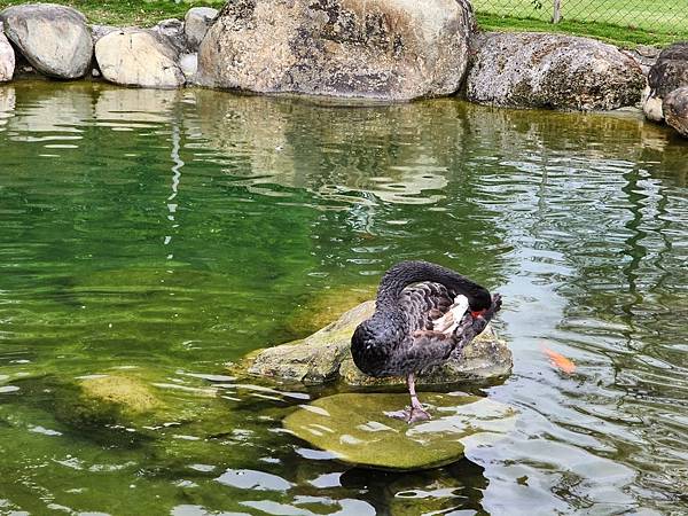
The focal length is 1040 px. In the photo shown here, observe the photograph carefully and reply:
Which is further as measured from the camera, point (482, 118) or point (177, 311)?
point (482, 118)

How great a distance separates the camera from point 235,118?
14844mm

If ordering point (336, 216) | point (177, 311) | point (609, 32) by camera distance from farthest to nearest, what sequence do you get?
point (609, 32) > point (336, 216) > point (177, 311)

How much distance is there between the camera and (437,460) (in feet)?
16.4

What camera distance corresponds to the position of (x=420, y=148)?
13.0 m

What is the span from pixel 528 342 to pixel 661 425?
135 centimetres

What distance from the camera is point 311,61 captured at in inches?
680

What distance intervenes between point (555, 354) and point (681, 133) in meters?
8.85

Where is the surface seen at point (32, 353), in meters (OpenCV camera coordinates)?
(-1.88, 0.58, 6.27)

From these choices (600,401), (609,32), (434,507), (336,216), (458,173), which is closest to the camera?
(434,507)

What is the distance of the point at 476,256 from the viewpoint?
27.9 ft

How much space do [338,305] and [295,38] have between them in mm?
10949

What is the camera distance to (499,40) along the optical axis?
17422mm

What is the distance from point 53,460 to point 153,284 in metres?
2.86

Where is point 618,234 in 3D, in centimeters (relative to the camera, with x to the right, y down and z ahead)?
(248, -21, 933)

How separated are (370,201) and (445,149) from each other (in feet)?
9.67

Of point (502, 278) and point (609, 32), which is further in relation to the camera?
point (609, 32)

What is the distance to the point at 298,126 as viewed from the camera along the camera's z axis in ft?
46.9

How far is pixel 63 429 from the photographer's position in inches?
207

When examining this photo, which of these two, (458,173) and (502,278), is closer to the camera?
(502,278)

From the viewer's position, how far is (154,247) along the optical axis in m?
8.59

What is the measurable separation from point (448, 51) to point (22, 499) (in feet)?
45.4

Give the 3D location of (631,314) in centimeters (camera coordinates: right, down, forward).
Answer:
(201, 40, 723)
